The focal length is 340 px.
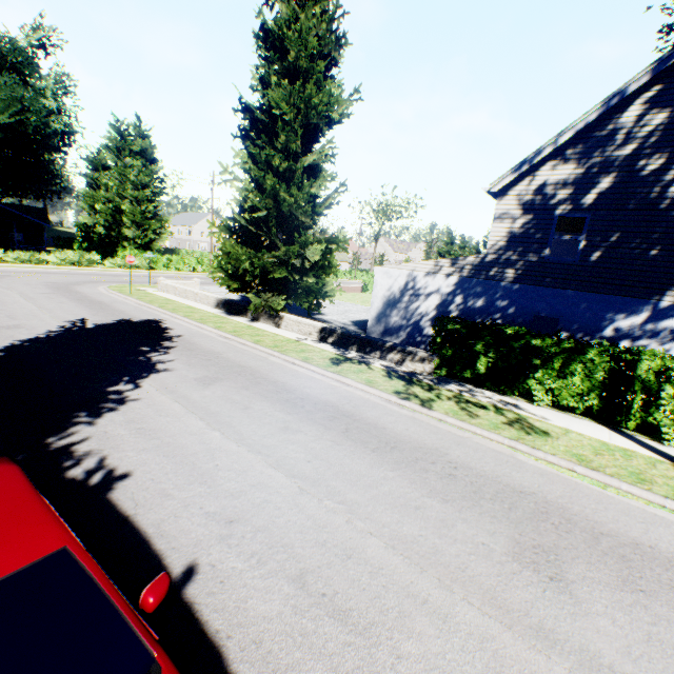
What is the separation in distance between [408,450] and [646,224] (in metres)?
10.7

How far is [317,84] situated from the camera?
14875mm

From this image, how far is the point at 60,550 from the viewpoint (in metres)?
2.25

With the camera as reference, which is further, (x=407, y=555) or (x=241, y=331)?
(x=241, y=331)

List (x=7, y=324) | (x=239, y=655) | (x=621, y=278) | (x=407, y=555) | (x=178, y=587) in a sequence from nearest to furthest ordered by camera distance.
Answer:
(x=239, y=655), (x=178, y=587), (x=407, y=555), (x=621, y=278), (x=7, y=324)

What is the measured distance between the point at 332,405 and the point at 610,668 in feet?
20.1

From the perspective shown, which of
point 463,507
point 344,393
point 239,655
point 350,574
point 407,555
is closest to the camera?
point 239,655

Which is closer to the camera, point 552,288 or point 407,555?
point 407,555

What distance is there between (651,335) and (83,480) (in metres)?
15.0

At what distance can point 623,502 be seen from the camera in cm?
601

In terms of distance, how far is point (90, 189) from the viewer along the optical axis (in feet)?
177

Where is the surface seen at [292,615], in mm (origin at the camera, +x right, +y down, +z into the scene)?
(-460, 2864, 3465)

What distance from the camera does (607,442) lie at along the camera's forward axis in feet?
26.4

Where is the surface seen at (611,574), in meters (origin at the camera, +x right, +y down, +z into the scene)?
(3.61, 3.12, 4.43)

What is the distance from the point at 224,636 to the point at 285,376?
723cm

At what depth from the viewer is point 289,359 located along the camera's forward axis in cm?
1167

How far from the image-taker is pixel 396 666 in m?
3.13

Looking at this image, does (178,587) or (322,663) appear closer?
(322,663)

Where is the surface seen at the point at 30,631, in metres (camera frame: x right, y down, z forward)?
(-1.71, 1.64, 1.88)

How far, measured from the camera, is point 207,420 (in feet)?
23.3

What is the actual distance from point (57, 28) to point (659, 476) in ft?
167

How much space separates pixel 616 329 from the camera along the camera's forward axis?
36.8 ft

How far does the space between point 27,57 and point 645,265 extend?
46.7 m
